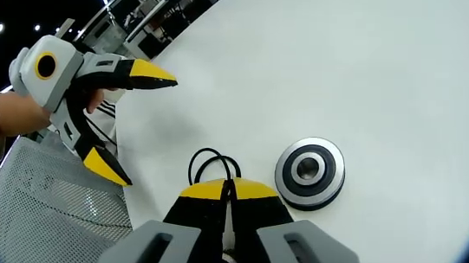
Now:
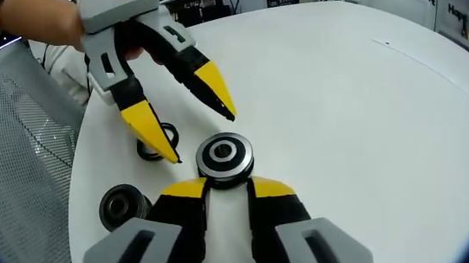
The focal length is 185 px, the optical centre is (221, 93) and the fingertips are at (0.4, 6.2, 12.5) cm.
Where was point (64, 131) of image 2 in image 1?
[109, 192]
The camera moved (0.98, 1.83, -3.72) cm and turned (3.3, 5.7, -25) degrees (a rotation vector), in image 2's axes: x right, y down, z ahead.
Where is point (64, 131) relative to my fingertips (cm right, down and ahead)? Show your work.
Match in image 1: (109, 192)
Lens distortion: too large to triangulate
Depth: about 19.7 cm
Right of the camera: about -23.4 cm
Down from the camera: about 5.6 cm
From the fingertips = (right, down, depth) - fingertips = (-23.4, 5.6, 19.7) - (0.4, 6.2, 12.5) = (-23.8, -0.6, 7.2) cm
If I closed now, would that point be between the fingertips? no
